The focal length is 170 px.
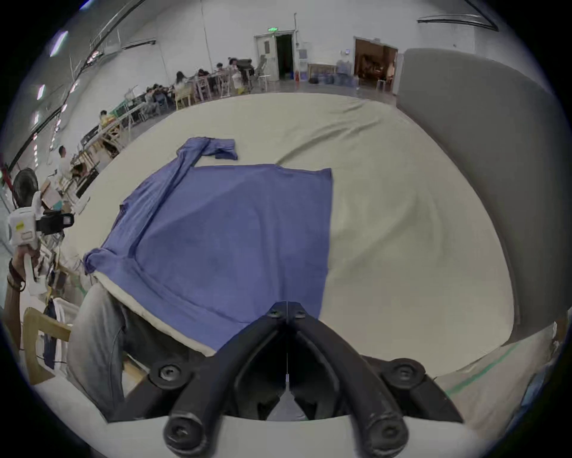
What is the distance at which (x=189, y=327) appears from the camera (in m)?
0.195

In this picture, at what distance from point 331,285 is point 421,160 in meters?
0.523

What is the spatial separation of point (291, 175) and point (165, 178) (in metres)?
0.368

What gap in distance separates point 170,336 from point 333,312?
0.249 m

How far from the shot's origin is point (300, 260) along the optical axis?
245mm

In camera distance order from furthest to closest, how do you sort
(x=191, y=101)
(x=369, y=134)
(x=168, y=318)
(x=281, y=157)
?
(x=191, y=101) → (x=369, y=134) → (x=281, y=157) → (x=168, y=318)

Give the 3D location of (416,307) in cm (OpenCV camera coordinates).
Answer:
(19.8, 11.9, 18.7)

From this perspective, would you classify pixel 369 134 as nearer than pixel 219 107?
Yes

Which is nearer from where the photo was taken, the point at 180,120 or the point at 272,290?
the point at 272,290

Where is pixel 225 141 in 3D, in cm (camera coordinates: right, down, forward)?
(-19.6, -28.3, 47.7)

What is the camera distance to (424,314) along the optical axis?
17.9 centimetres

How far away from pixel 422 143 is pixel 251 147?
67.5 centimetres

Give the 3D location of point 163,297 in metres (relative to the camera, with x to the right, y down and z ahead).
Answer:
(-0.202, 0.112, 0.216)

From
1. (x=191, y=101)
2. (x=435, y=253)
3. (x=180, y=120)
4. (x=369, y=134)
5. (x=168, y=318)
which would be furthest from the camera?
(x=191, y=101)

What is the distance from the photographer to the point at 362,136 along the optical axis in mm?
483

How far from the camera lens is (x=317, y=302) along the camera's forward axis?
21.2 cm

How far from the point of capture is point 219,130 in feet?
1.913

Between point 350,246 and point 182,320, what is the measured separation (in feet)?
0.936

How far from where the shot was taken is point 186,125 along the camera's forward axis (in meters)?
0.724

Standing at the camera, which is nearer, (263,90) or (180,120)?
(180,120)

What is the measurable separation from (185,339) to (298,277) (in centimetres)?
19.7

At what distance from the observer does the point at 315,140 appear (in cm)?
46.3

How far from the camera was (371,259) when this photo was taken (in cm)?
24.1
